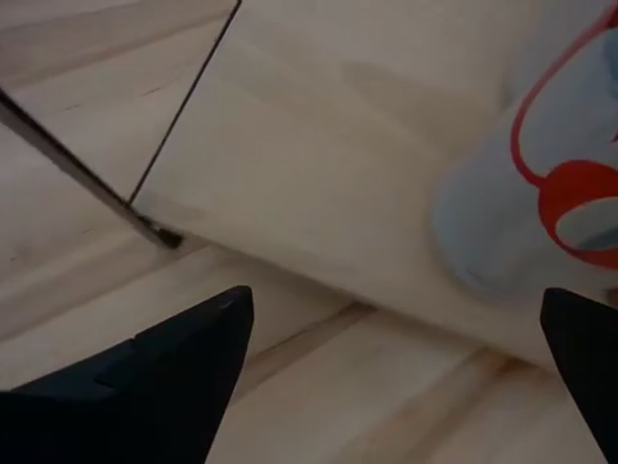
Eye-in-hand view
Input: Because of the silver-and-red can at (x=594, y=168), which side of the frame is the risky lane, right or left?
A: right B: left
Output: A: right
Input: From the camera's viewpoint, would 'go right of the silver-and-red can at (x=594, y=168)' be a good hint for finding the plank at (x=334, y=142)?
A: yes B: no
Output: B: no
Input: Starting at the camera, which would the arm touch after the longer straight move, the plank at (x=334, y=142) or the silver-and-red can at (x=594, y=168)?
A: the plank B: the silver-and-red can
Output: A: the plank
